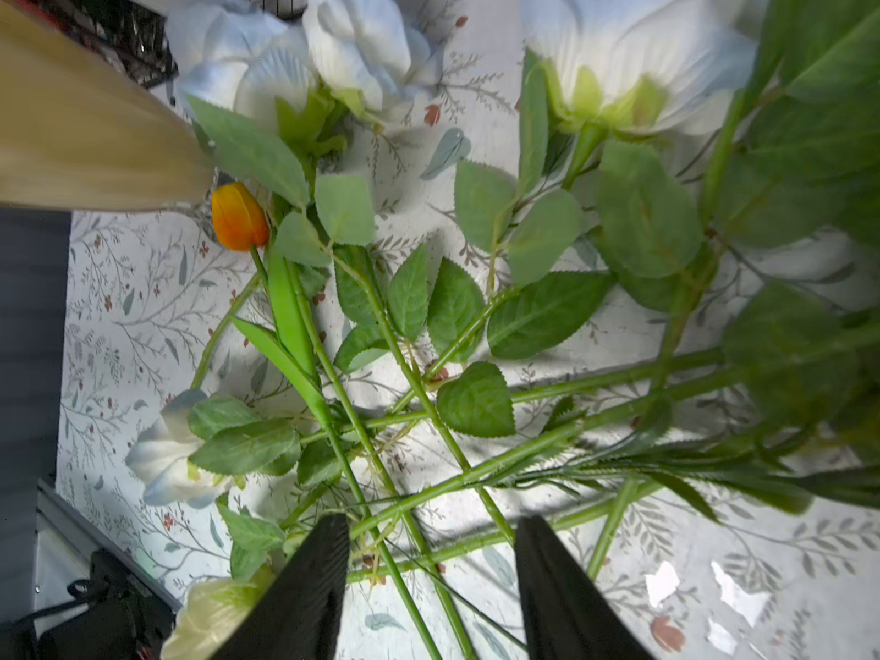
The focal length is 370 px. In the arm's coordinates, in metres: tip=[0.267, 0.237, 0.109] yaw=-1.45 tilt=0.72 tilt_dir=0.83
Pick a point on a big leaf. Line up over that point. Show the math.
Big leaf: pixel (537, 317)
Going straight down, the gripper lands at: (521, 461)
Offset right in the picture: about 0.005 m
Offset up in the picture: about 0.058 m
Picture right, in the arm's axes = (cos(yaw), sin(yaw)) = (cos(-1.45), sin(-1.45)) = (0.121, -0.993)
Picture up, in the arm's axes = (-sin(yaw), cos(yaw)) = (0.993, 0.121)
Move = offset right * picture right + offset up * picture up = 0.005 * (0.121, -0.993) + 0.058 * (0.993, 0.121) = (0.058, 0.002) m
Target = tip + move = (0.267, 0.237) + (0.058, 0.002) = (0.325, 0.239) m
Distance to move = sqrt(0.058^2 + 0.002^2) = 0.058 m
Lined up before the move (within 0.02 m)? 0.058 >= 0.02, so no
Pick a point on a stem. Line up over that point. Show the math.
Stem: pixel (251, 290)
Going straight down, the gripper lands at: (521, 461)
Offset right in the picture: about -0.215 m
Offset up in the picture: about 0.086 m
Picture right, in the arm's axes = (cos(yaw), sin(yaw)) = (cos(-1.45), sin(-1.45)) = (0.121, -0.993)
Picture up, in the arm's axes = (-sin(yaw), cos(yaw)) = (0.993, 0.121)
Move = offset right * picture right + offset up * picture up = -0.215 * (0.121, -0.993) + 0.086 * (0.993, 0.121) = (0.059, 0.224) m
Target = tip + move = (0.267, 0.237) + (0.059, 0.224) = (0.326, 0.461) m
Distance to move = sqrt(0.059^2 + 0.224^2) = 0.232 m
Lined up before the move (within 0.02 m)? 0.232 >= 0.02, so no
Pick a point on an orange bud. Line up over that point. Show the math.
Orange bud: pixel (240, 223)
Going straight down, the gripper lands at: (521, 461)
Offset right in the picture: about -0.180 m
Offset up in the picture: about 0.120 m
Picture right, in the arm's axes = (cos(yaw), sin(yaw)) = (cos(-1.45), sin(-1.45)) = (0.121, -0.993)
Picture up, in the arm's axes = (-sin(yaw), cos(yaw)) = (0.993, 0.121)
Move = offset right * picture right + offset up * picture up = -0.180 * (0.121, -0.993) + 0.120 * (0.993, 0.121) = (0.097, 0.193) m
Target = tip + move = (0.267, 0.237) + (0.097, 0.193) = (0.364, 0.430) m
Distance to move = sqrt(0.097^2 + 0.193^2) = 0.216 m
Lined up before the move (within 0.02 m)? 0.216 >= 0.02, so no
